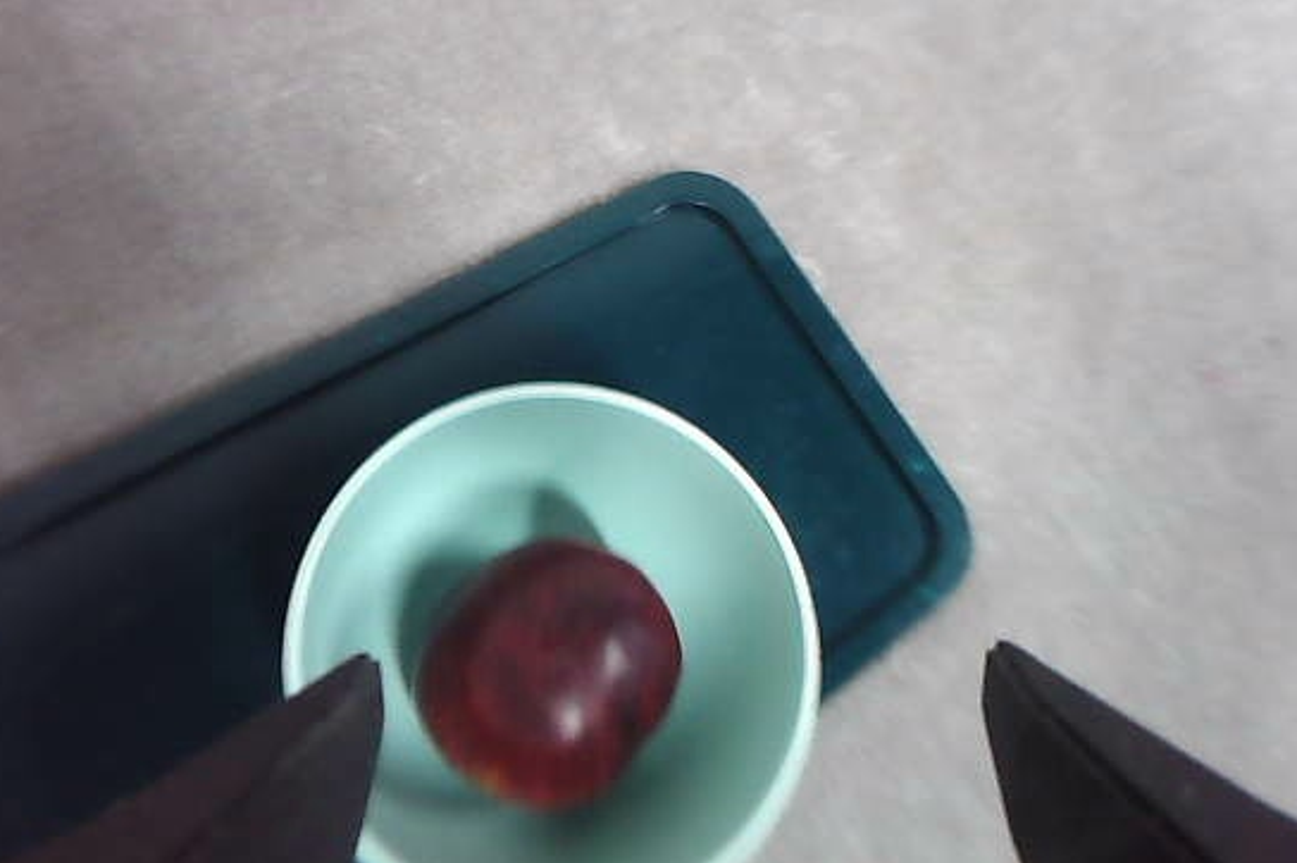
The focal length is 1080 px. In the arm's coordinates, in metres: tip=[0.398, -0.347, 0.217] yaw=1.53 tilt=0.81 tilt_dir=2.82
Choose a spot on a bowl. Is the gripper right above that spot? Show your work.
Bowl: pixel (776, 561)
Spot straight below the gripper: (519, 786)
Error right in the image ≈ 0.060 m
Error up in the image ≈ 0.054 m
Image right, in the arm's axes = (cos(yaw), sin(yaw)) = (cos(1.53), sin(1.53)) = (0.041, 0.999)
Image up, in the arm's axes = (-sin(yaw), cos(yaw)) = (-0.999, 0.041)
Move = error right * image right + error up * image up = 0.060 * (0.041, 0.999) + 0.054 * (-0.999, 0.041) = (-0.051, 0.062) m
Target = tip + move = (0.398, -0.347) + (-0.051, 0.062) = (0.347, -0.285) m
Distance to move = sqrt((-0.051)^2 + 0.062^2) = 0.080 m
Lined up (within 0.02 m)? 0.080 >= 0.02, so no
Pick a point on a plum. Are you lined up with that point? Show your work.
Plum: pixel (554, 673)
Spot straight below the gripper: (519, 786)
Error right in the image ≈ 0.004 m
Error up in the image ≈ 0.023 m
Image right, in the arm's axes = (cos(yaw), sin(yaw)) = (cos(1.53), sin(1.53)) = (0.041, 0.999)
Image up, in the arm's axes = (-sin(yaw), cos(yaw)) = (-0.999, 0.041)
Move = error right * image right + error up * image up = 0.004 * (0.041, 0.999) + 0.023 * (-0.999, 0.041) = (-0.023, 0.005) m
Target = tip + move = (0.398, -0.347) + (-0.023, 0.005) = (0.375, -0.342) m
Distance to move = sqrt((-0.023)^2 + 0.005^2) = 0.024 m
Lined up (within 0.02 m)? 0.024 >= 0.02, so no
